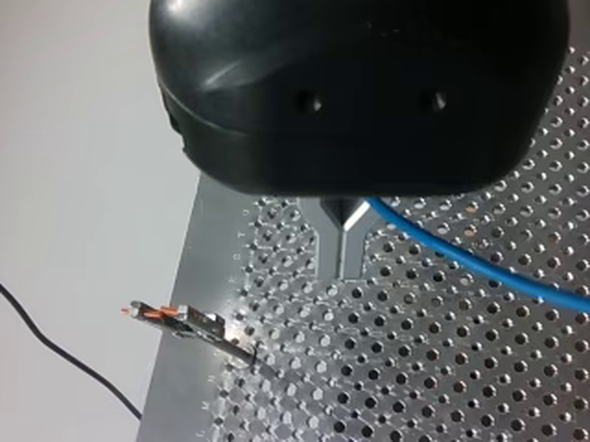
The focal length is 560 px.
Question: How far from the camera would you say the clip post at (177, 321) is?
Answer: 305 millimeters.

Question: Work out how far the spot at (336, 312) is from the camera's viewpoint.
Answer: 429 millimeters.

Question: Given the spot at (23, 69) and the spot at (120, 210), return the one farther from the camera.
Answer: The spot at (23, 69).

